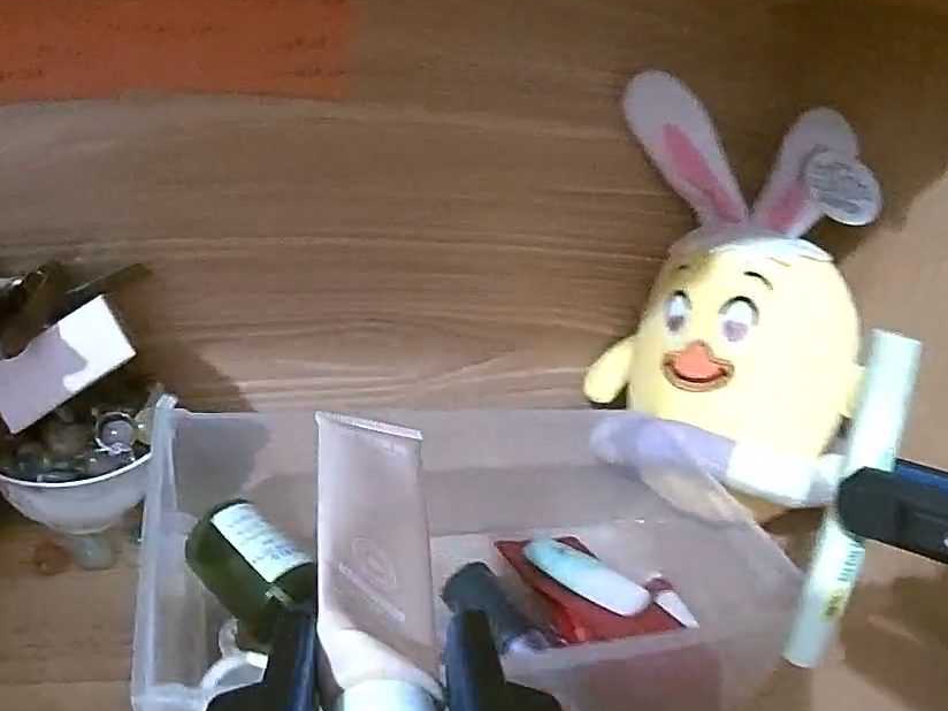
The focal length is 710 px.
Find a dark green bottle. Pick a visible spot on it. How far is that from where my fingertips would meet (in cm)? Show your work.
Where the fingertips would meet: at (385, 639), depth: about 13.1 cm
Dark green bottle: at (249, 565), depth: about 27.2 cm
Forward = object depth - fingertip depth = 27.2 - 13.1 = 14.1 cm
Right of the fingertips: about -5.4 cm
Down from the fingertips: about 0.8 cm
Total distance = sqrt(forward^2 + right^2 + down^2) = sqrt(14.1^2 + (-5.4)^2 + 0.8^2) = 15.1 cm
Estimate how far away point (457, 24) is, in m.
0.337
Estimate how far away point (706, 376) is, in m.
0.363
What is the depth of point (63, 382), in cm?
30.5
